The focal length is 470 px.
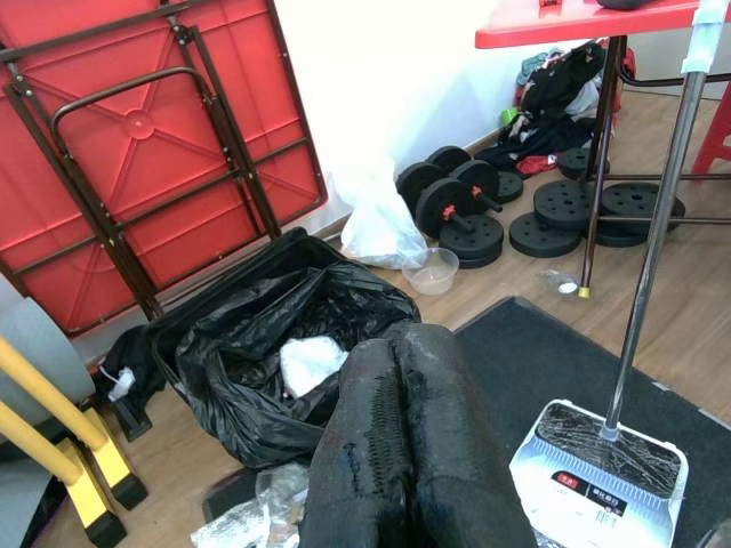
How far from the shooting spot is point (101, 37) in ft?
2.997

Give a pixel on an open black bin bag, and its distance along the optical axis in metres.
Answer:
(286, 355), 0.983 metres

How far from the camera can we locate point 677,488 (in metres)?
0.735

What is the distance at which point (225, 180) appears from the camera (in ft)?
3.838

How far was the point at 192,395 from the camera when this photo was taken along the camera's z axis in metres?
0.822

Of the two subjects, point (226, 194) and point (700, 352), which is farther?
point (226, 194)

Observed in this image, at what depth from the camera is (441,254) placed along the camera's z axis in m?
1.323

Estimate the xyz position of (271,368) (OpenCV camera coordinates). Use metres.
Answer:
(-0.218, 0.202, 0.988)

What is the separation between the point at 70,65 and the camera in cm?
90.1

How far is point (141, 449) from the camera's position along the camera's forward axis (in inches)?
41.41

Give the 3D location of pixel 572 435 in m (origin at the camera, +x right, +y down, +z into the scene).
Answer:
(0.354, 0.285, 0.811)

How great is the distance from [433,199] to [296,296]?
1.795 feet

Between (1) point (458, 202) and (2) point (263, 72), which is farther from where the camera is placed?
(1) point (458, 202)

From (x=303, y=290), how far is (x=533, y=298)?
59.1cm

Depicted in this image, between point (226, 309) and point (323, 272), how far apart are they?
220mm

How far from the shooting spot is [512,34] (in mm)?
761

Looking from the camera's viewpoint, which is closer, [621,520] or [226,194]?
[621,520]

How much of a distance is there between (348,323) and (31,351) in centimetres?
64.6
